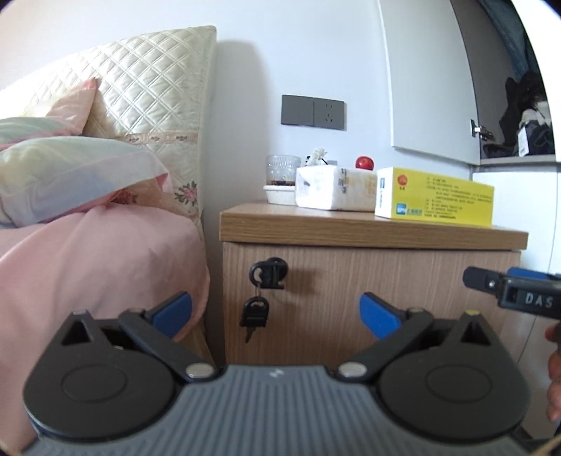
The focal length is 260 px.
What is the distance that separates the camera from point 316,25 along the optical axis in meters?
0.60

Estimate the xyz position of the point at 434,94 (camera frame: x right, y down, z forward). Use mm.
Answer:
(489, -437, 621)

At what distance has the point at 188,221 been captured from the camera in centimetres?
47.8

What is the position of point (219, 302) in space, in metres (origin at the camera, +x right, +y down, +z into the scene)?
(-0.161, 0.187, 0.677)

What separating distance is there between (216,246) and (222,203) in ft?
0.37

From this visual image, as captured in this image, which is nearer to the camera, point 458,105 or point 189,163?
point 189,163

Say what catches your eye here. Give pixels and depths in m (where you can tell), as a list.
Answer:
- white tissue pack (335, 187): 0.308 m
- black key (254, 313): 0.226 m
- yellow box (435, 201): 0.245 m
- red ball (364, 162): 0.394 m
- black lock (268, 277): 0.220 m
- glass (282, 172)

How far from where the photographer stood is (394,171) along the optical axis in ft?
0.79

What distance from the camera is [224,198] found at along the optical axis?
2.177 ft

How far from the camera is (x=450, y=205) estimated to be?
0.806 feet

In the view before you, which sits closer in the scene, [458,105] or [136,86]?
[136,86]

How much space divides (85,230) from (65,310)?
0.356 ft

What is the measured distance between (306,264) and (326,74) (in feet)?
2.06

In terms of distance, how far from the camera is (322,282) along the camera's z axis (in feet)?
0.80

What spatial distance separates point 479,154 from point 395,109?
0.36 m

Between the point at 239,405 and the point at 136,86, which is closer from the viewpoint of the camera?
the point at 239,405

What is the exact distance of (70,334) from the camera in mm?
64

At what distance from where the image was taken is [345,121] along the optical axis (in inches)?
25.77
